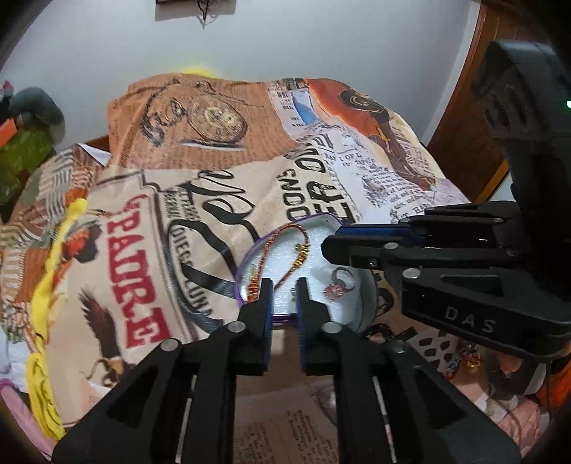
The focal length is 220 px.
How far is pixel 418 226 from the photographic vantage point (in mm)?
117

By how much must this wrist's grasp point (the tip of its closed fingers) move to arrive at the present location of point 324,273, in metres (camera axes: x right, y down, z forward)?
(0.029, -0.002, 0.029)

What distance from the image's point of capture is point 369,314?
5.47 inches

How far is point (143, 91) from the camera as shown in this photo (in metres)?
0.303

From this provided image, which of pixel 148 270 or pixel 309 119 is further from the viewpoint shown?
pixel 309 119

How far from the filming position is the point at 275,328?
0.501 ft

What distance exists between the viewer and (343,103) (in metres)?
0.527

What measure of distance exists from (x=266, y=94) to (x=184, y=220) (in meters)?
0.524

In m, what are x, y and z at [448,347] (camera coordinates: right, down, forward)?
(0.123, 0.089, 0.114)

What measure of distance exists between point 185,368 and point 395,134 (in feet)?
2.082

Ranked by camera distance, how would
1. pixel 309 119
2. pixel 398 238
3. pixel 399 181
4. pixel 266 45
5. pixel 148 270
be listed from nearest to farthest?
pixel 398 238 → pixel 148 270 → pixel 399 181 → pixel 309 119 → pixel 266 45

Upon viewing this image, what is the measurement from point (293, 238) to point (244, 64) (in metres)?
1.228

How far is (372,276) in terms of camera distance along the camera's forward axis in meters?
0.151

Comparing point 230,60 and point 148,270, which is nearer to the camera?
point 148,270

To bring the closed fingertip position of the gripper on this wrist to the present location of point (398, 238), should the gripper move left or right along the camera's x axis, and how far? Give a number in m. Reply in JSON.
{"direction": "right", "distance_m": 0.060}

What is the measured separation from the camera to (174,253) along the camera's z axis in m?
0.162

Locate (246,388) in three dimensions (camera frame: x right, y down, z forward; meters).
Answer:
(-0.027, 0.106, 0.117)

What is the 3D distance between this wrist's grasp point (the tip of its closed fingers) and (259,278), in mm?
20

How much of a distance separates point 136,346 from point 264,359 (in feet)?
0.361

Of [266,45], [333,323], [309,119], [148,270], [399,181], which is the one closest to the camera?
[333,323]

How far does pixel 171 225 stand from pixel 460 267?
0.664 feet

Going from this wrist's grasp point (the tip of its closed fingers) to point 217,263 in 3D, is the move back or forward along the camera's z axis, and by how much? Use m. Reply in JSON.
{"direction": "forward", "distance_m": 0.035}

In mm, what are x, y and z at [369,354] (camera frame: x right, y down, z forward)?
(29, 44, 63)

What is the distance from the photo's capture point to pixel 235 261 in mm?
170

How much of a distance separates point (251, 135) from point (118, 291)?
37.6 cm

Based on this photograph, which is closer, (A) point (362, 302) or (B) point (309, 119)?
(A) point (362, 302)

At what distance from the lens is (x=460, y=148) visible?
1.372 meters
